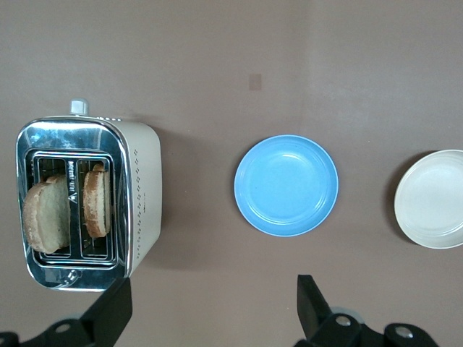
Comparing the toasted slice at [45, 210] and the blue plate at [286, 183], the physically smaller object is the toasted slice.
Moving the blue plate at [286, 183] over to the toaster requires a horizontal shift in the frame to the left.
In terms of distance from the viewer, the toaster is, compared with the blue plate at [286, 183], closer.
Horizontal move in the image needed to bring the toasted slice to the blue plate at [286, 183]: right.
Considering only the image's vertical axis, the way the toasted slice lies from the toaster is down.
the toasted slice is the destination; in depth from the camera, the blue plate at [286, 183] goes closer
